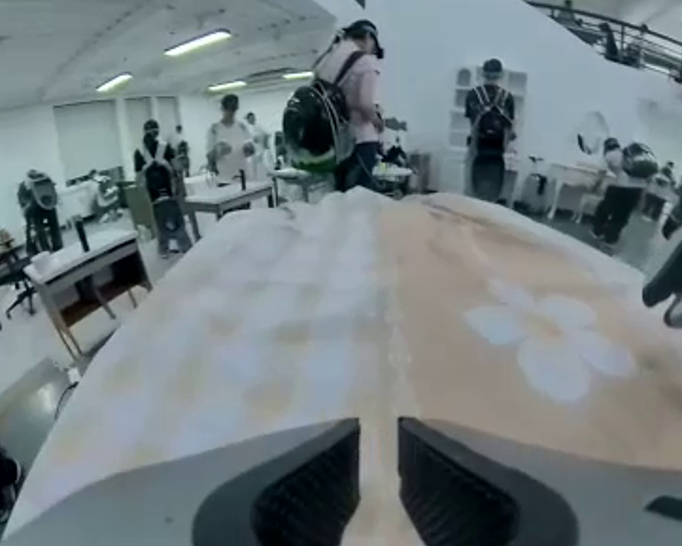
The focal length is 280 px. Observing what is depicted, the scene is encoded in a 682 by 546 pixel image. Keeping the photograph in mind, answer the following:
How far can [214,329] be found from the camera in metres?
0.27

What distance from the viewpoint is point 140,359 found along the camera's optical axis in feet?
0.78

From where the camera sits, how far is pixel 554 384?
18.3 cm

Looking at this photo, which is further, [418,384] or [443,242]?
[443,242]

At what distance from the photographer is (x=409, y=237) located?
1.418 ft

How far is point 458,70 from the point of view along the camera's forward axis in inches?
126.69

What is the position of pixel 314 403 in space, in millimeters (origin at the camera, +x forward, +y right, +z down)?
(197, -21, 95)

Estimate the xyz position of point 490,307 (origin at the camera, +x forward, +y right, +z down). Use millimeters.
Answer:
(278, 160, 36)

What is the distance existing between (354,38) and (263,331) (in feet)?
5.44

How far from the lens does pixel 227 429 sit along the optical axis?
0.590ft

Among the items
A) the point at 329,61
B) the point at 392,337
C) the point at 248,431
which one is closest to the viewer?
the point at 248,431

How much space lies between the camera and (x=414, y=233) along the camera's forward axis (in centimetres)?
44.3

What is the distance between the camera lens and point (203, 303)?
310mm

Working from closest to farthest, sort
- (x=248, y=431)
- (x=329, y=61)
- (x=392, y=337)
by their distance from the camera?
(x=248, y=431) < (x=392, y=337) < (x=329, y=61)

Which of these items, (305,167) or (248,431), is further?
(305,167)

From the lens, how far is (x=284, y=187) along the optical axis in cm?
355.2

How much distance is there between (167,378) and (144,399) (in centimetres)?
2.6

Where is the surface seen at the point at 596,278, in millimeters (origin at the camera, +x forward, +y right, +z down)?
(311, 362, 5)

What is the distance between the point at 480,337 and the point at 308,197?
11.130ft

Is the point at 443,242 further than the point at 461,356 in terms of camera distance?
Yes

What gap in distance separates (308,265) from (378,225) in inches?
6.26

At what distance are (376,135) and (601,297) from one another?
145.0 cm

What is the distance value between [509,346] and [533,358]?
25mm
